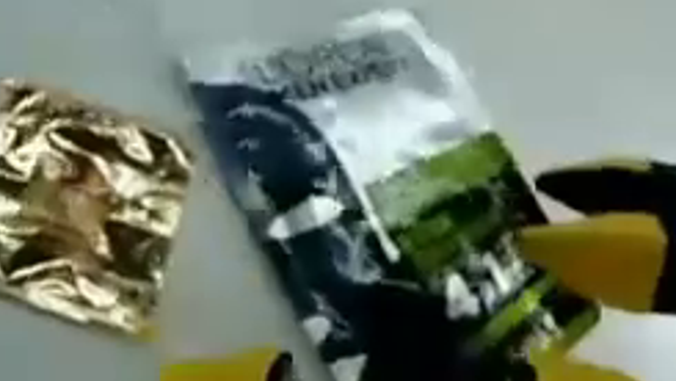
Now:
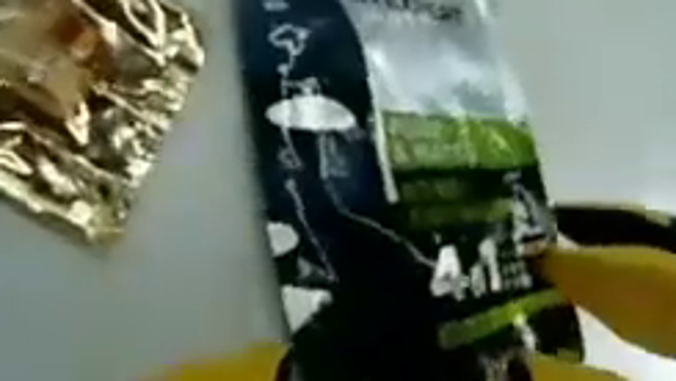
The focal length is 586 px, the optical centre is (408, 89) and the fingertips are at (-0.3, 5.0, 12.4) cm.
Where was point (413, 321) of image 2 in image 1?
[439, 346]
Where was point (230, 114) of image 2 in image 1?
[223, 210]
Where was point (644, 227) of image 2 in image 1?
[626, 181]
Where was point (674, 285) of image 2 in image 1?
[633, 249]
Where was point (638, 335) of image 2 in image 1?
[615, 300]
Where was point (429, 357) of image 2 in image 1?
[461, 368]
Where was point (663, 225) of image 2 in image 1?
[644, 172]
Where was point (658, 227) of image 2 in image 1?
[639, 177]
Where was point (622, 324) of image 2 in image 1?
[600, 292]
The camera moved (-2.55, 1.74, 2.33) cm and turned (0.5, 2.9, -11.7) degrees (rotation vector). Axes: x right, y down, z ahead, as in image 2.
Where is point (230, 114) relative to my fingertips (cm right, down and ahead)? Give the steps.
In image 1: (223, 210)
Lens distortion: too large to triangulate
Estimated depth ≈ 13.5 cm
Right of the camera ≈ -4.3 cm
Down from the camera ≈ 0.6 cm
Offset = (right, down, depth) - fingertips = (-4.3, 0.6, 13.5) - (-0.3, 5.0, 12.4) = (-4.0, -4.4, 1.1) cm
Would closing now pinch that exact spot? no
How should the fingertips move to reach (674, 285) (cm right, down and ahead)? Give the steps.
In image 1: (633, 249)
Lens distortion: too large to triangulate
Estimated depth ≈ 14.8 cm
Right of the camera ≈ 7.6 cm
Down from the camera ≈ 5.6 cm
Offset = (right, down, depth) - fingertips = (7.6, 5.6, 14.8) - (-0.3, 5.0, 12.4) = (7.9, 0.6, 2.4) cm
Would closing now pinch that exact spot? no
